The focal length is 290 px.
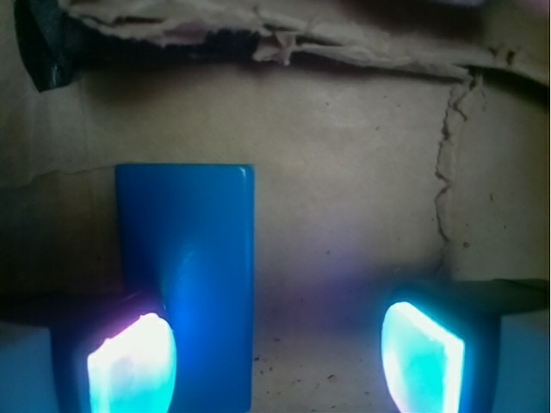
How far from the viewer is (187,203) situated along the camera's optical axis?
86mm

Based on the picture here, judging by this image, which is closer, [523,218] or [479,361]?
[479,361]

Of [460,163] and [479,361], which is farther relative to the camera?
[460,163]

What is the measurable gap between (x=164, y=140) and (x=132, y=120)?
12 mm

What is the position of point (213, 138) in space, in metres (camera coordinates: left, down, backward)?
(0.015, -0.023, -0.089)

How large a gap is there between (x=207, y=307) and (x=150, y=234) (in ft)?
0.10

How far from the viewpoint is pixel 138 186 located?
85 mm

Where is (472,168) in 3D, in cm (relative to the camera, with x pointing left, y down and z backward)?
(-7.1, -1.4, -9.1)

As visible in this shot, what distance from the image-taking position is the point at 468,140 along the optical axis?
0.09 metres

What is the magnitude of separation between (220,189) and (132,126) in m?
0.04

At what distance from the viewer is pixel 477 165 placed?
0.299 ft

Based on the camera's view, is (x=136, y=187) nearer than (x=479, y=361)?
No

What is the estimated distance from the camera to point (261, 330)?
91mm

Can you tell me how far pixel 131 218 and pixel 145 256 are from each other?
0.01m

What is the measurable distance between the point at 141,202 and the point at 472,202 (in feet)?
0.35

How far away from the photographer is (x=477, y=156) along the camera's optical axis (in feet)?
0.30

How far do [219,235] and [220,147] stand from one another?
0.03m

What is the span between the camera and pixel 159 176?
0.278ft

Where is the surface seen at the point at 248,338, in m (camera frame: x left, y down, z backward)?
(0.004, 0.041, -0.091)

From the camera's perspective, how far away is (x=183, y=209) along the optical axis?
0.09 metres

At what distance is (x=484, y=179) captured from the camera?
92 mm
